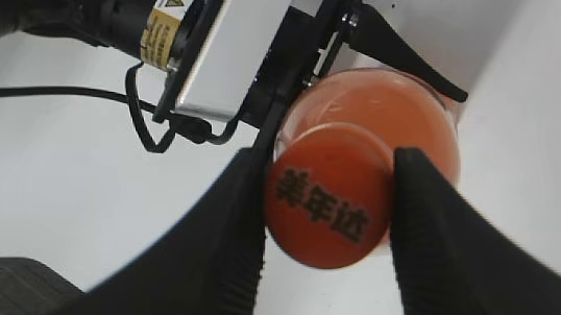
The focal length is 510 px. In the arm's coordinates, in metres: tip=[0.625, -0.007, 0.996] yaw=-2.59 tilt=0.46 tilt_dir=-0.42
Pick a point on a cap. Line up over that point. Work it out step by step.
Cap: pixel (328, 209)
Where the gripper would land: (330, 189)
Offset right in the picture ≈ 0.003 m
Offset up in the picture ≈ -0.001 m
Picture right, in the arm's axes = (cos(yaw), sin(yaw)) = (cos(-2.59), sin(-2.59)) = (-0.852, -0.524)
Picture up, in the arm's axes = (-sin(yaw), cos(yaw)) = (0.524, -0.852)
Move = offset right × picture right + offset up × picture up = 0.003 × (-0.852, -0.524) + (-0.001) × (0.524, -0.852) = (-0.003, -0.001) m
New position = tip + move = (0.625, -0.007) + (-0.003, -0.001) = (0.622, -0.008) m
Length of the move = √((-0.003)² + (-0.001)²) = 0.003 m
Already lined up (within 0.02 m)? 0.003 < 0.02, so yes
